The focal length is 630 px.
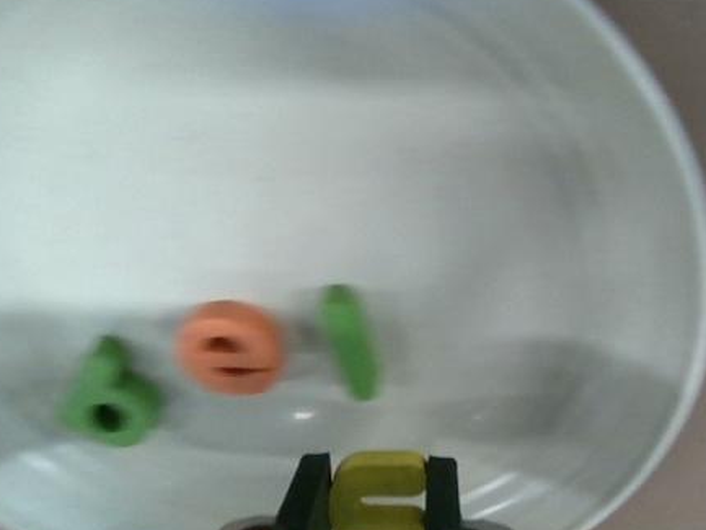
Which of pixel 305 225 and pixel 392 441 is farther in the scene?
pixel 392 441

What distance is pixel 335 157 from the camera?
0.459 feet

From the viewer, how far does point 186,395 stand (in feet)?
0.599

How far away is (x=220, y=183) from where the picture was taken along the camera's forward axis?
0.147 m

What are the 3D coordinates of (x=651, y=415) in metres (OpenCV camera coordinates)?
(0.071, 0.036, 0.144)

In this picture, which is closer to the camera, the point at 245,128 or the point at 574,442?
the point at 245,128

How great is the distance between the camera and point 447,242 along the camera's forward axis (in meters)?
0.147

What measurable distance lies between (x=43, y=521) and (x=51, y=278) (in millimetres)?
77

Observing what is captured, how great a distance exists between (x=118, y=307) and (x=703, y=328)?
0.140m

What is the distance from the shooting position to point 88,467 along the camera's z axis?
0.638ft

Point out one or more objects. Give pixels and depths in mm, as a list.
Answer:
- beige plate [615, 163]: 121 mm

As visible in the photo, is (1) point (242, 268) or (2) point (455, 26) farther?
(1) point (242, 268)

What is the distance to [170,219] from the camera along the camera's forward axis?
6.03 inches

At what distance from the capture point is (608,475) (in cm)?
15.6

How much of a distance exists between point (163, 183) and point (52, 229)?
3.2cm

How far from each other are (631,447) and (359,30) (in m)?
0.117

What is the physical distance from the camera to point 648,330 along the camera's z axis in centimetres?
13.7

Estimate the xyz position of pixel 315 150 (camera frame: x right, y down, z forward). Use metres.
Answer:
(-0.008, -0.025, 0.140)
